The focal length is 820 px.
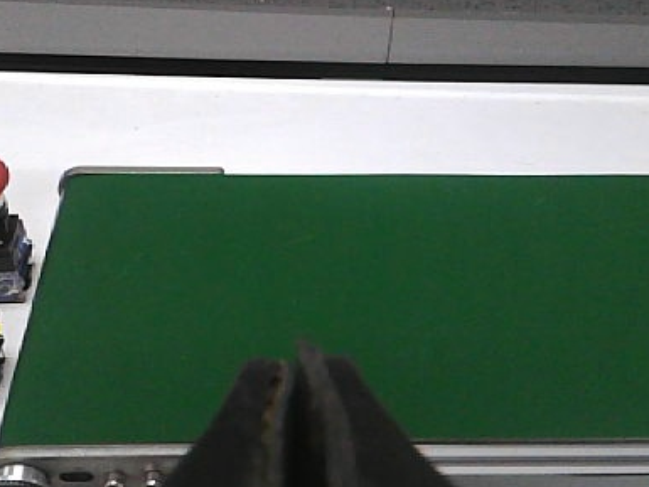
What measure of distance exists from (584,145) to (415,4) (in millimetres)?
145

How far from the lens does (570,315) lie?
0.352 metres

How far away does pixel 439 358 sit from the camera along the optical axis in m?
0.332

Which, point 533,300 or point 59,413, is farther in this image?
point 533,300

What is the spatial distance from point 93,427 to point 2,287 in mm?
148

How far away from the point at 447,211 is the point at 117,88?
279mm

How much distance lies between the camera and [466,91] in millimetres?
586

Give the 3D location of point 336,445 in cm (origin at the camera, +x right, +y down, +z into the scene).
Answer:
(0.1, 2.2, 9.1)

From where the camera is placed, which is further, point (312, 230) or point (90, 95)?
point (90, 95)

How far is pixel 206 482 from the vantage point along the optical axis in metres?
0.081

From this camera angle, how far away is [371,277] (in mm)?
362

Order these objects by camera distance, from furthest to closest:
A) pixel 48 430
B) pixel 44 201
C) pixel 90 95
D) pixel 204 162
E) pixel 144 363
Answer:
1. pixel 90 95
2. pixel 204 162
3. pixel 44 201
4. pixel 144 363
5. pixel 48 430

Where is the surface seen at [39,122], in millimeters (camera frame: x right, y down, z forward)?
(-187, -79, 534)

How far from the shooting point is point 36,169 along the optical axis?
501 millimetres

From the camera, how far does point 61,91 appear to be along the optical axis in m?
0.557

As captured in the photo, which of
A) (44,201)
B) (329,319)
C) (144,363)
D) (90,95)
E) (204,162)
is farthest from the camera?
(90,95)

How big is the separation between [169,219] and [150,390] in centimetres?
9.5

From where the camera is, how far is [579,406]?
12.57 inches

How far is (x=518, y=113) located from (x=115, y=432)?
0.376 m

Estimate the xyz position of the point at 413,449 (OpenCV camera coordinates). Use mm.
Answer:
(10, 22, 90)

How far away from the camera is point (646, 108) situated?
0.581 meters

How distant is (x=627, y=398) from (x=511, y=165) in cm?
23.4

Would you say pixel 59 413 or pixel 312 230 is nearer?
pixel 59 413
